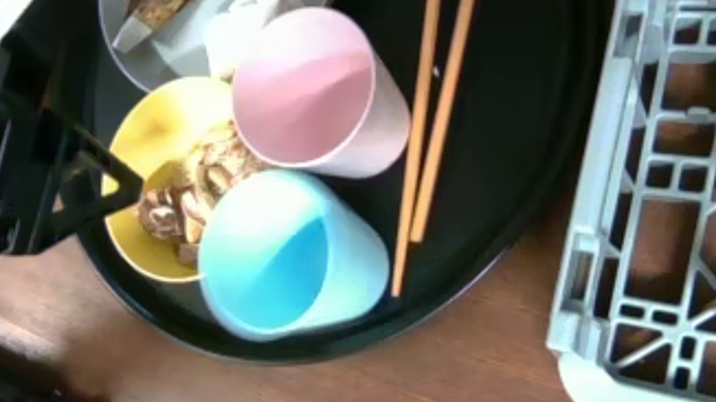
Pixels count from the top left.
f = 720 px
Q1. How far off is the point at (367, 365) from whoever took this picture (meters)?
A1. About 0.397 m.

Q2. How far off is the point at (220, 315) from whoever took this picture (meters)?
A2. About 0.350 m.

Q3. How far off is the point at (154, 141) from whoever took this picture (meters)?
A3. About 0.438 m.

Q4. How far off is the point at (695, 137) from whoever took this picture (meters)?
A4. About 0.343 m.

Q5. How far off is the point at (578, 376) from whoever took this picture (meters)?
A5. About 0.324 m.

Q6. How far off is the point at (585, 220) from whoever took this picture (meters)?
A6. About 0.268 m.

